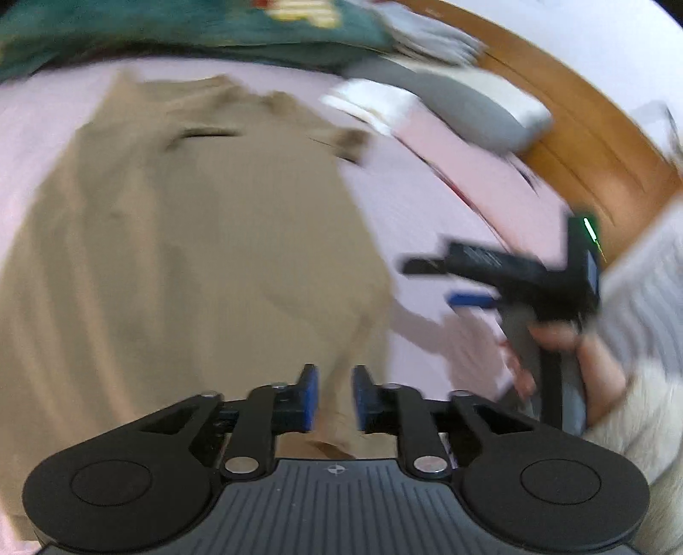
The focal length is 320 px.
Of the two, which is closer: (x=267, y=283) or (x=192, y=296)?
(x=192, y=296)

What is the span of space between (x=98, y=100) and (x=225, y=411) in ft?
1.754

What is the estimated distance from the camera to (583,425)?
0.560 ft

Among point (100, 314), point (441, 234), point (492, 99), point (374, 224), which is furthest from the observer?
point (492, 99)

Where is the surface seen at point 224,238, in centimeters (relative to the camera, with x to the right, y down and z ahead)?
(-9.3, -4.9, 25.5)

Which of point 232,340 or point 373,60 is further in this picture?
point 373,60

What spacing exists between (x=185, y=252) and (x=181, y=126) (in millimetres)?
214

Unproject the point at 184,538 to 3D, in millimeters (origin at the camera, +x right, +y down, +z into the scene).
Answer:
(-25, 40, 37)

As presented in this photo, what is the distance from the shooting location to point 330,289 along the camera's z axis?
281 mm

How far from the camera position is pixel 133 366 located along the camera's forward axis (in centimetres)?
15.9

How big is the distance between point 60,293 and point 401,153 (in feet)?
2.110

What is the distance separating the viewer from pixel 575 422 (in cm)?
17.3

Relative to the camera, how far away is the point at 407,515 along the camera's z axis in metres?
0.045

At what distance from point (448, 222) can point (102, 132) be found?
51.2cm

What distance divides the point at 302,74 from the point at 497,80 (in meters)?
0.601

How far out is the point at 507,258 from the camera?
209 mm

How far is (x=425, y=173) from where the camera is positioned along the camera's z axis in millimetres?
599

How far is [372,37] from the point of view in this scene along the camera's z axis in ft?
2.469

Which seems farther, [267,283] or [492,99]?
[492,99]

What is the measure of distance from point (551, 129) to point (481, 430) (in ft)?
3.355

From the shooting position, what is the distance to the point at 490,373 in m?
0.330

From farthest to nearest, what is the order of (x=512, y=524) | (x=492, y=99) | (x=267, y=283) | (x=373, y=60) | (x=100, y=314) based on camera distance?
(x=373, y=60)
(x=492, y=99)
(x=267, y=283)
(x=100, y=314)
(x=512, y=524)

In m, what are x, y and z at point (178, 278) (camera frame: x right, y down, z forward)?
(-0.110, -0.012, 0.206)
